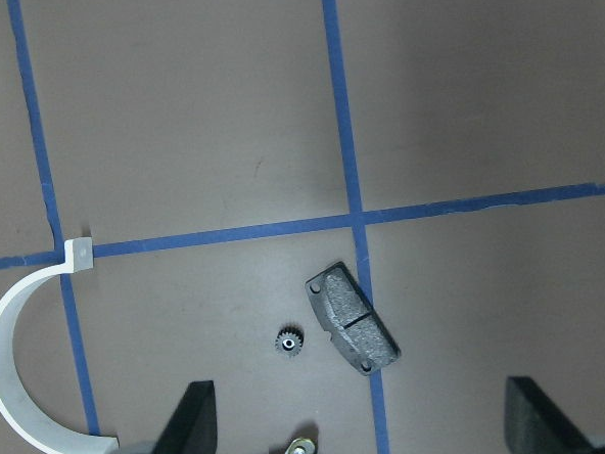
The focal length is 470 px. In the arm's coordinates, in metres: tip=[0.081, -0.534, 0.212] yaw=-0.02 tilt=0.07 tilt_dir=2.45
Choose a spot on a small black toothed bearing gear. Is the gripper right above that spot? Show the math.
Small black toothed bearing gear: pixel (289, 342)
Going straight down, the gripper lands at: (353, 272)
Offset right in the picture ≈ -0.052 m
Offset up in the picture ≈ -0.055 m
Picture right, in the arm's axes = (cos(yaw), sin(yaw)) = (cos(-0.02), sin(-0.02)) = (1.000, -0.020)
Picture up, in the arm's axes = (-sin(yaw), cos(yaw)) = (0.020, 1.000)
Move = offset right · picture right + offset up · picture up = -0.052 · (1.000, -0.020) + (-0.055) · (0.020, 1.000) = (-0.053, -0.054) m
Goal = tip + move = (0.081, -0.534) + (-0.053, -0.054) = (0.028, -0.588) m
Length of the move = √((-0.053)² + (-0.054)²) = 0.076 m
Lined up (within 0.02 m)? 0.076 ≥ 0.02, so no
